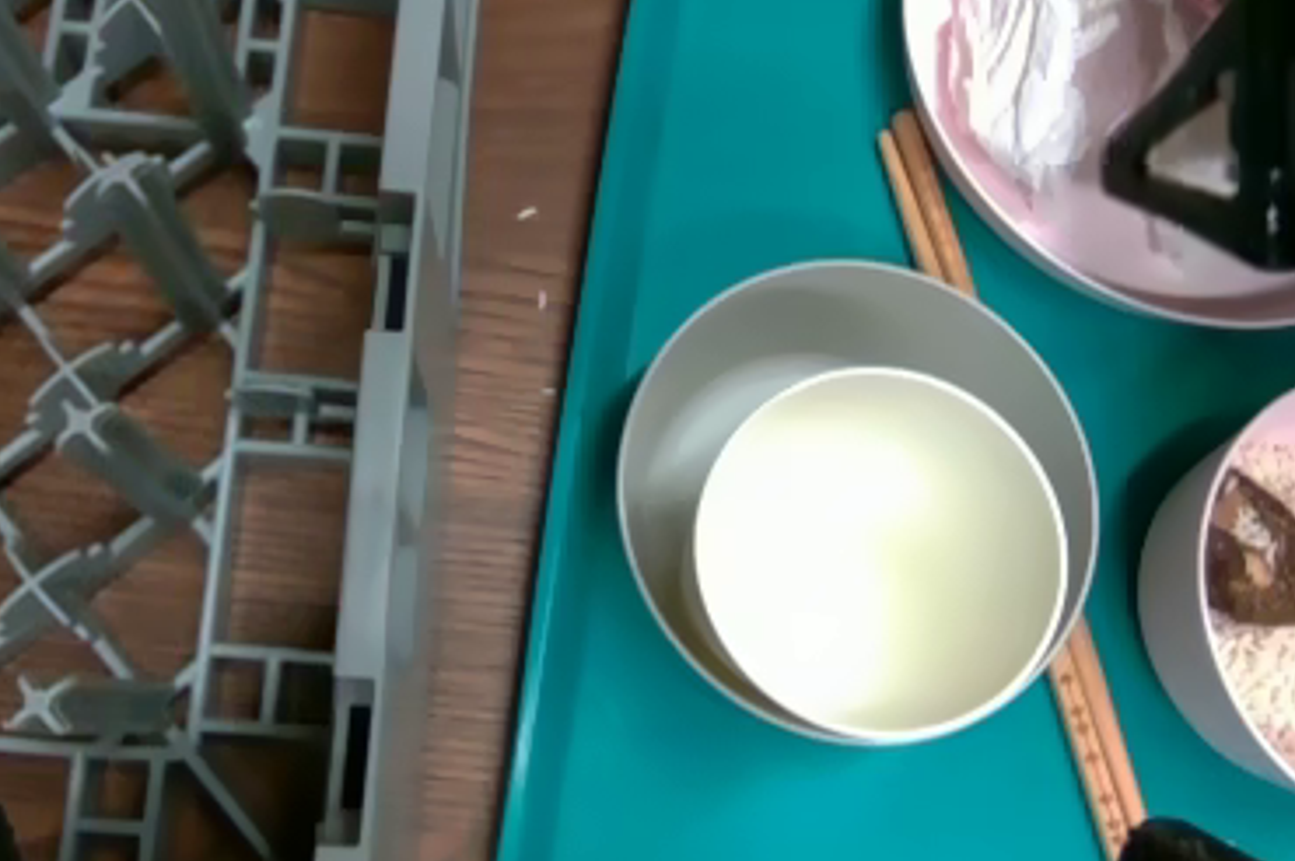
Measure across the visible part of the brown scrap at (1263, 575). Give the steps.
Real span: about 3.9 cm
Edge pixels: (1263, 488), (1263, 624)
Span in pixels = 624 - 488 = 136 px
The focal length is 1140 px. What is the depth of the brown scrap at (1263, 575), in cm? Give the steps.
Distance from the camera = focal length * real span / span in pixels = 1140 * 3.9 / 136 = 32.7 cm
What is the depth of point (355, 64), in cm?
33.8
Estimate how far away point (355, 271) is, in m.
0.323
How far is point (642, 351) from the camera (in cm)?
32.8
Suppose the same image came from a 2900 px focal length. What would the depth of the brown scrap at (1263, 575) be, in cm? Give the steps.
Distance from the camera = focal length * real span / span in pixels = 2900 * 3.9 / 136 = 83.2 cm
